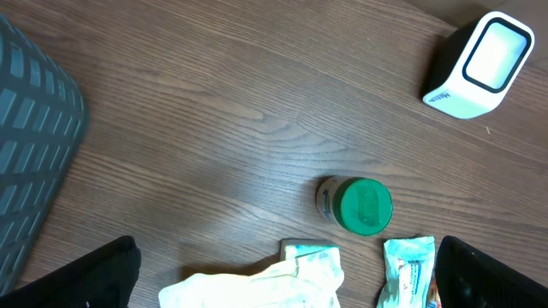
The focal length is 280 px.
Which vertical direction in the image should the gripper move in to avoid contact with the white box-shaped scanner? down
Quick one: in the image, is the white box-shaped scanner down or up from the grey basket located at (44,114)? up
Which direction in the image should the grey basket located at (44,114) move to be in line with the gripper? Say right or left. right
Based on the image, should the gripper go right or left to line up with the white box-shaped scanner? right
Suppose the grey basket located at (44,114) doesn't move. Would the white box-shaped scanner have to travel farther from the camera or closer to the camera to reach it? closer
